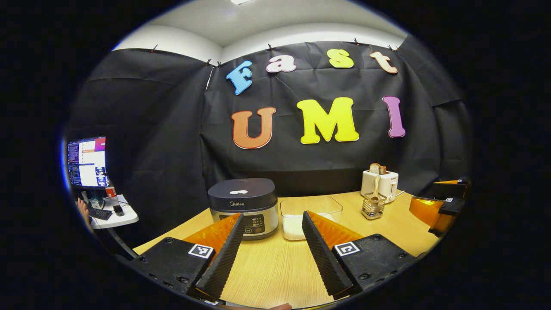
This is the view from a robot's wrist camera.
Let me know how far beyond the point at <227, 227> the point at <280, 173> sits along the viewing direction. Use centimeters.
67.6
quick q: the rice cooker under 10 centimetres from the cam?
no
